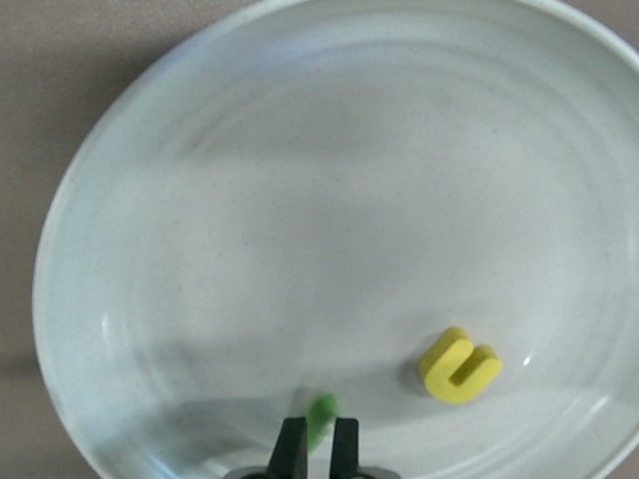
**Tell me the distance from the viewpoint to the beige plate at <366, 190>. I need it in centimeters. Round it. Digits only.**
15

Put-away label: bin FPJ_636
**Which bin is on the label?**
Bin FPJ_636

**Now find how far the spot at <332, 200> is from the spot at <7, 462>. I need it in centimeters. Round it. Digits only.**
15

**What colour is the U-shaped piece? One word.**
Yellow

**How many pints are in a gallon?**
There are 8 pints in a gallon.

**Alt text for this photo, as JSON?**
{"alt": "A gripper holding a small item over a pale plate with a U-shaped piece on it"}

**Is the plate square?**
No, it's round.

